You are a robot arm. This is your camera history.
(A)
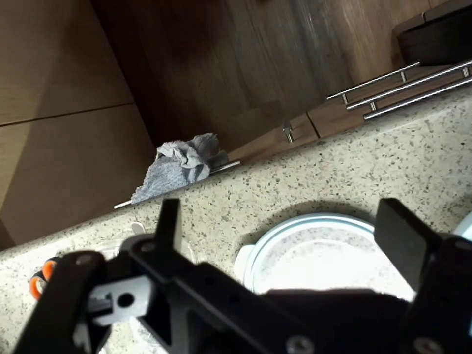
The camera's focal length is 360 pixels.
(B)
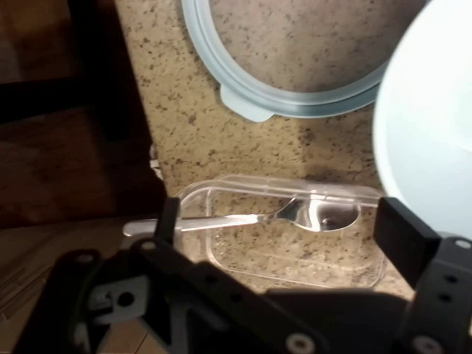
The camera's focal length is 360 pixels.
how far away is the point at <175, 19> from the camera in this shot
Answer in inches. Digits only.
11.3

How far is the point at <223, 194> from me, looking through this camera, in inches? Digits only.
12.9

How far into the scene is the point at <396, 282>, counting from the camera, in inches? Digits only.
12.5

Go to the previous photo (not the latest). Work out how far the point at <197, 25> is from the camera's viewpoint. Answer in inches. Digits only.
46.0

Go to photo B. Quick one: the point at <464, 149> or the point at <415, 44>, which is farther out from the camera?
point at <464, 149>

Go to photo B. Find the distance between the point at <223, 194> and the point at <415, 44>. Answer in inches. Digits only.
7.4

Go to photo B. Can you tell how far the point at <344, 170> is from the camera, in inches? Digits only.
11.8

